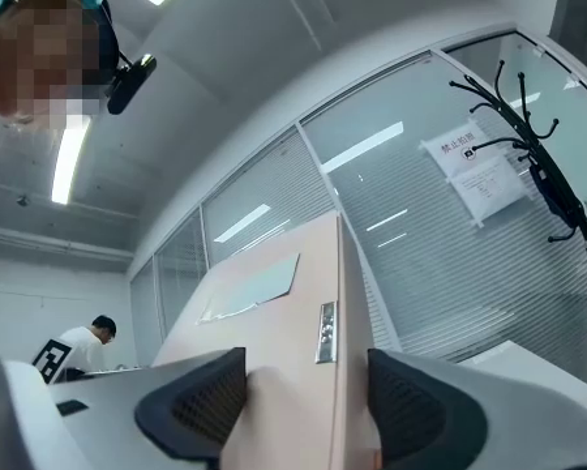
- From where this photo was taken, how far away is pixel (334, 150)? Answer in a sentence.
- From the viewpoint of this photo, pixel (334, 150) is 108 centimeters away.
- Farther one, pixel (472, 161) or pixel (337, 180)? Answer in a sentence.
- Given pixel (472, 161) and pixel (337, 180), the farther one from the lens is pixel (337, 180).
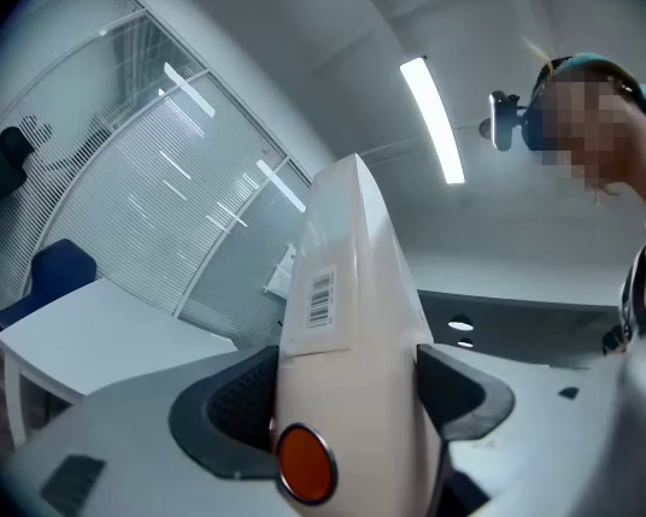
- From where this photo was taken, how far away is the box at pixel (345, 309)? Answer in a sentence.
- From the viewpoint of this photo, the box at pixel (345, 309) is 10 centimeters away.
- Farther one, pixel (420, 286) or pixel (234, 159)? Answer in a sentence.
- Given pixel (420, 286) and pixel (234, 159), the farther one from the lens is pixel (420, 286).
